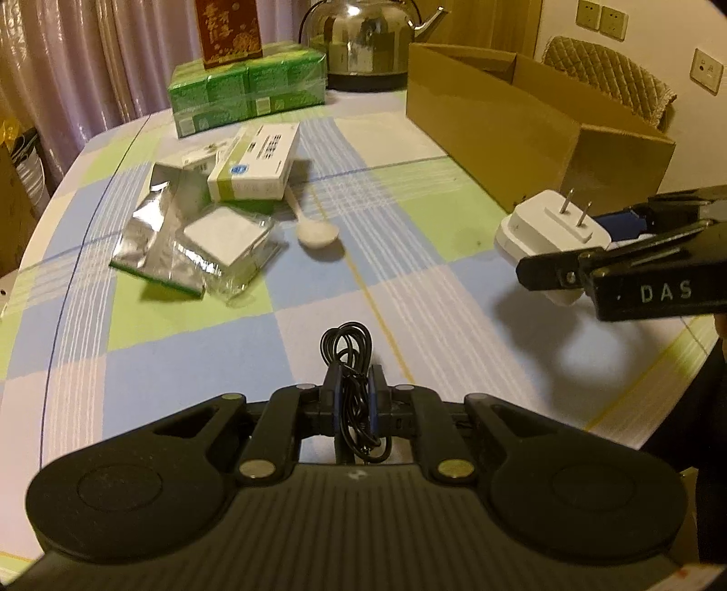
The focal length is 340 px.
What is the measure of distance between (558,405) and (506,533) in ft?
0.61

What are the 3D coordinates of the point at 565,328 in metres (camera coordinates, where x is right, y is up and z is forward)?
(0.163, -0.031, 0.229)

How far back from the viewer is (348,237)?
0.30 m

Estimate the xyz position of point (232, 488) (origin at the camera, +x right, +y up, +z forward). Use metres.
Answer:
(-0.024, -0.039, 0.054)

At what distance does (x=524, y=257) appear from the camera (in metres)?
0.16

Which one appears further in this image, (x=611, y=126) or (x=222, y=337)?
(x=611, y=126)

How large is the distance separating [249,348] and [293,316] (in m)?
0.04

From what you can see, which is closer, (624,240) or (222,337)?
(624,240)

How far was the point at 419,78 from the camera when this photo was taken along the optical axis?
40.6cm

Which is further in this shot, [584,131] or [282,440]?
[584,131]

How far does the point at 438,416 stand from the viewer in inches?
3.24

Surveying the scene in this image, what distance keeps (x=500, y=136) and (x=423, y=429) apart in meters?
0.31

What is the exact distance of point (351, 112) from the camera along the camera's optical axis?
0.50 meters

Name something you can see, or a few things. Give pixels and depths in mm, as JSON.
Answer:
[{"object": "steel kettle", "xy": [363, 41], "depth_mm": 514}, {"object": "white spoon", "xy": [314, 227], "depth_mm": 288}, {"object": "white medicine box", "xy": [256, 159], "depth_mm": 293}, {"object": "green tissue pack", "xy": [245, 91], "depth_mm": 450}, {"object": "chair", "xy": [609, 73], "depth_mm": 535}, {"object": "adapter", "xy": [550, 227], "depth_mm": 156}]

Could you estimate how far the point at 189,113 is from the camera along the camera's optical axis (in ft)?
1.42

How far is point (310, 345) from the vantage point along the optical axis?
223 mm

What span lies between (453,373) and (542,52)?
1.07m

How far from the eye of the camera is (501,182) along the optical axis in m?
0.32
